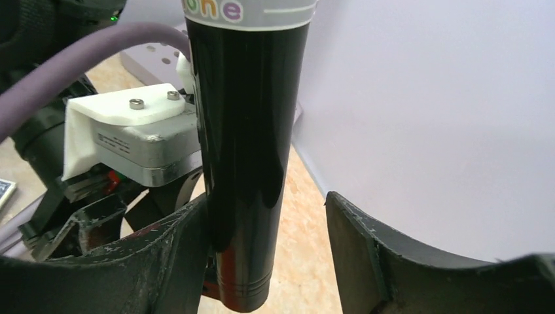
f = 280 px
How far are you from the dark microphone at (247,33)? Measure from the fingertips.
3.7 inches
